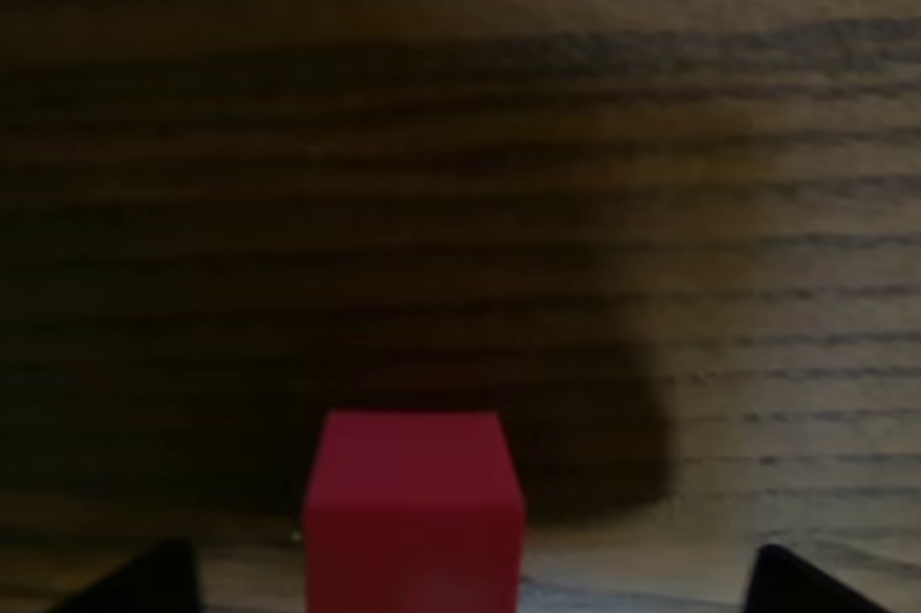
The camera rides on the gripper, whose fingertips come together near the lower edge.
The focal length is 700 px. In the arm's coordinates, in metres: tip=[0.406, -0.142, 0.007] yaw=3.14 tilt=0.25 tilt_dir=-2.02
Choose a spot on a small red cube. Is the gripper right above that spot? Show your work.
Small red cube: pixel (416, 549)
Where the gripper would land: (465, 585)
Offset right in the image ≈ -0.007 m
Offset up in the image ≈ 0.015 m
Image right, in the arm's axes = (cos(yaw), sin(yaw)) = (cos(3.14), sin(3.14)) = (-1.000, 0.002)
Image up, in the arm's axes = (-sin(yaw), cos(yaw)) = (-0.002, -1.000)
Move = offset right * image right + offset up * image up = -0.007 * (-1.000, 0.002) + 0.015 * (-0.002, -1.000) = (0.007, -0.015) m
Goal = tip + move = (0.406, -0.142) + (0.007, -0.015) = (0.413, -0.157) m
Length of the move = sqrt(0.007^2 + (-0.015)^2) = 0.017 m
Lined up (within 0.02 m)? 0.017 < 0.02, so yes
